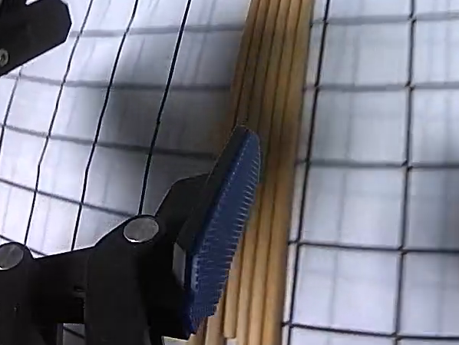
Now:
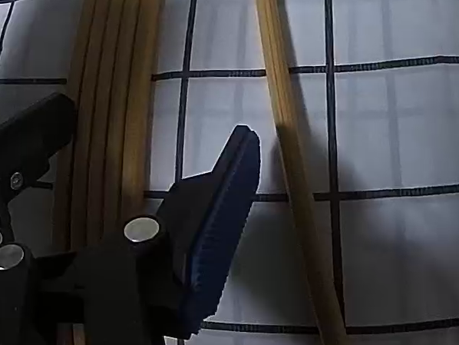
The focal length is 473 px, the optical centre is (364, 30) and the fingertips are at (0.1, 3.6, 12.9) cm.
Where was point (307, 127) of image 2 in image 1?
[388, 205]
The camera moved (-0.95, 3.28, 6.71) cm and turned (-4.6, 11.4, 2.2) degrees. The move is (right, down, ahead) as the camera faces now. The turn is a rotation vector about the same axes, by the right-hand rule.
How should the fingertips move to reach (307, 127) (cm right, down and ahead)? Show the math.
Match in image 1: (388, 205)
Lens distortion: too large to triangulate
Depth by eye ≈ 13.6 cm
Right of the camera = (x − centre x) × depth ÷ focal length = (307 − 364) × 13.6 ÷ 473 = -1.6 cm
Down from the camera = (y − centre y) × depth ÷ focal length = (127 − 30) × 13.6 ÷ 473 = 2.8 cm
Offset = (right, down, depth) − fingertips = (-1.6, 2.8, 13.6) − (0.1, 3.6, 12.9) = (-1.7, -0.8, 0.7) cm
Between the fingers? maybe
